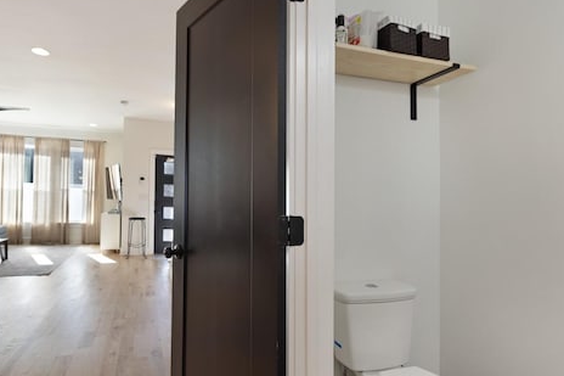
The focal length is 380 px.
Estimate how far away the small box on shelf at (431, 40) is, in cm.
162.9
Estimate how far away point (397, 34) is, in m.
1.58
